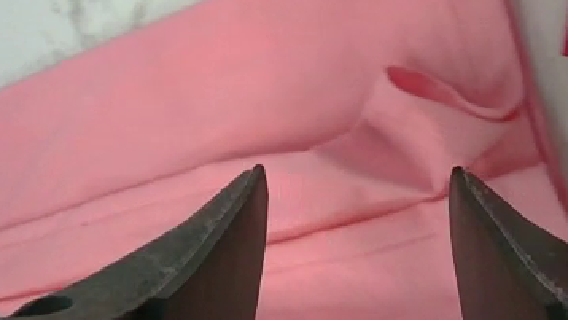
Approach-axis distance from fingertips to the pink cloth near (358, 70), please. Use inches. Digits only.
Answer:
3.3
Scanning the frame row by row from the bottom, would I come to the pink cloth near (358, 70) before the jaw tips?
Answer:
No.
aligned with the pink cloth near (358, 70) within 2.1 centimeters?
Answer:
No.
